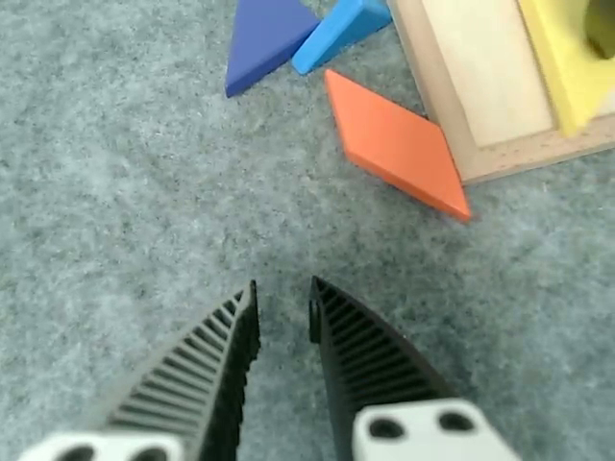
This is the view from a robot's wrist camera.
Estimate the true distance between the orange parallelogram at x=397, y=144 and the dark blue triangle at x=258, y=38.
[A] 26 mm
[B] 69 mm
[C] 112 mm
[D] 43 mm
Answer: B
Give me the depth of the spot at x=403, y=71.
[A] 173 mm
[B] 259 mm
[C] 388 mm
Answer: A
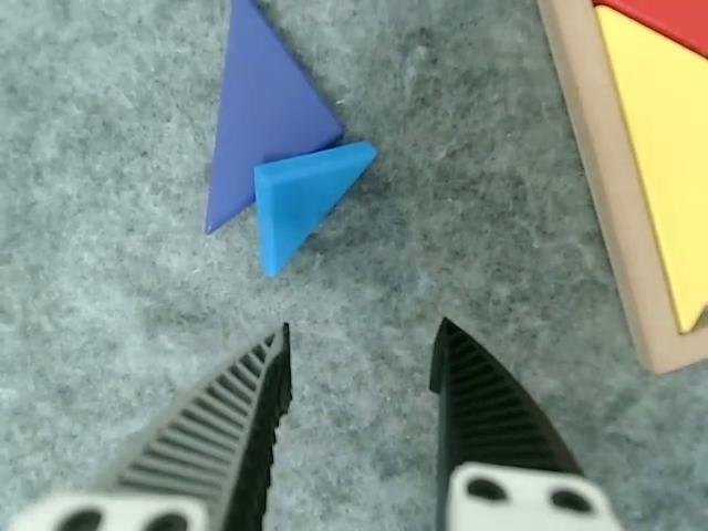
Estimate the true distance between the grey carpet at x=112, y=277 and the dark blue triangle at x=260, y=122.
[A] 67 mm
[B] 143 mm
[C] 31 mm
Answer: A
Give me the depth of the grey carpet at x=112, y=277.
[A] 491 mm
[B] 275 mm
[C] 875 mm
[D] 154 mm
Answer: D
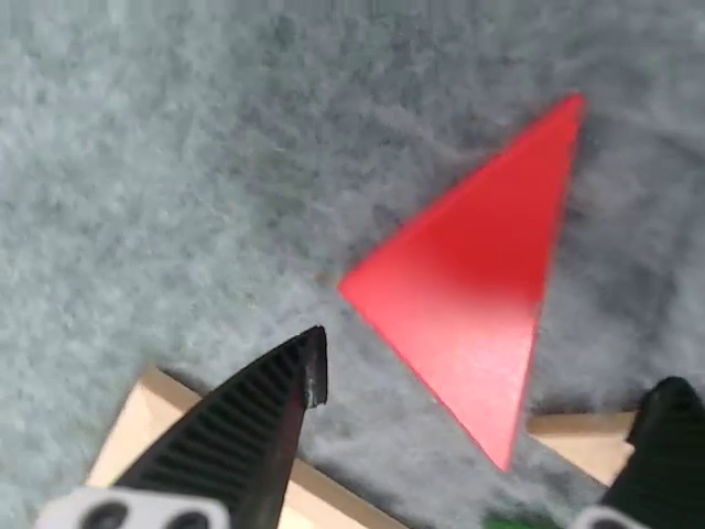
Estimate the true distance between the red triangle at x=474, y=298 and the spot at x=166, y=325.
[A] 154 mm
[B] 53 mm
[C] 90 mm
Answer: C
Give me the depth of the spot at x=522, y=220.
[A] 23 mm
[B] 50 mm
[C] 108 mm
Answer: C
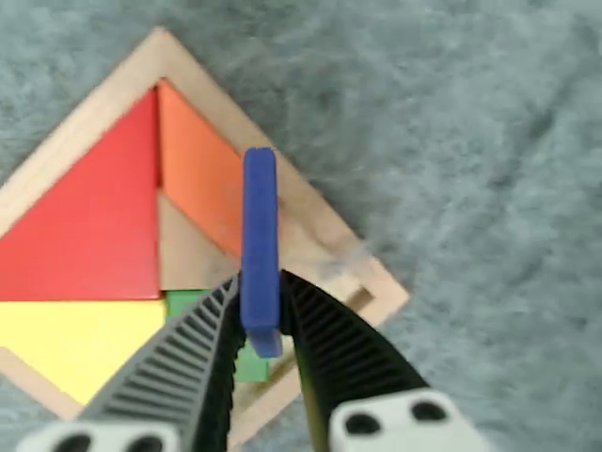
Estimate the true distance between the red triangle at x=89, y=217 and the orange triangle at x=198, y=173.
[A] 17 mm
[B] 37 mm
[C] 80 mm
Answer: B
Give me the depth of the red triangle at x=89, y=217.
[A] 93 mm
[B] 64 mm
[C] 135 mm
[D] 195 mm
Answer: C
